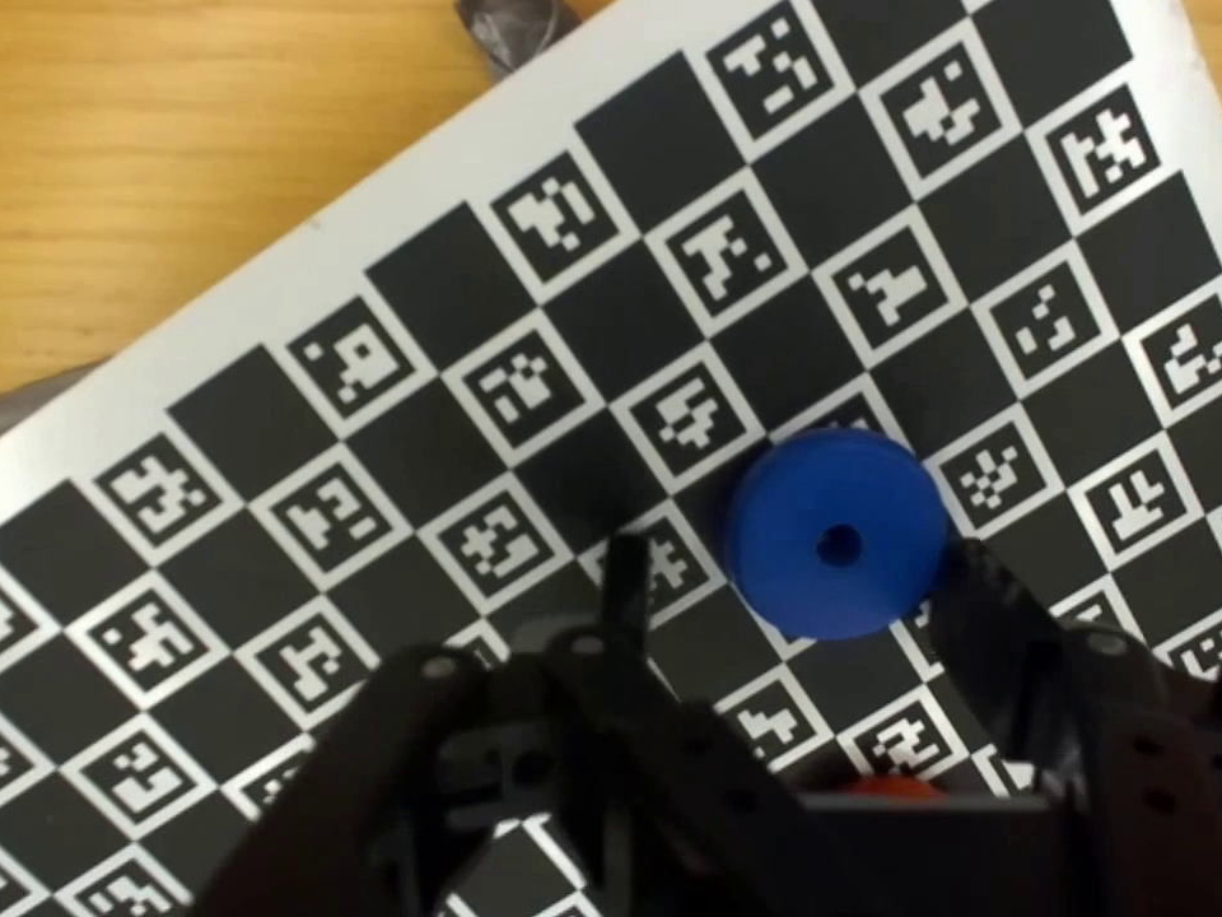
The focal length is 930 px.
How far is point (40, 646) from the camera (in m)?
0.16
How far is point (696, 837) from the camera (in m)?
0.08
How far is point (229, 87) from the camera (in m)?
0.16
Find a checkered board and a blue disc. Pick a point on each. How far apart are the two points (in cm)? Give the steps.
Checkered board: at (802, 214), depth ≈ 15.1 cm
Blue disc: at (835, 524), depth ≈ 15.7 cm
Difference in the image plane ≈ 5.1 cm
Depth difference = 15.7 − 15.1 = 0.6 cm
Distance = √(difference in the image plane² + depth difference²) = √(5.1² + 0.6²) = 5.1 cm
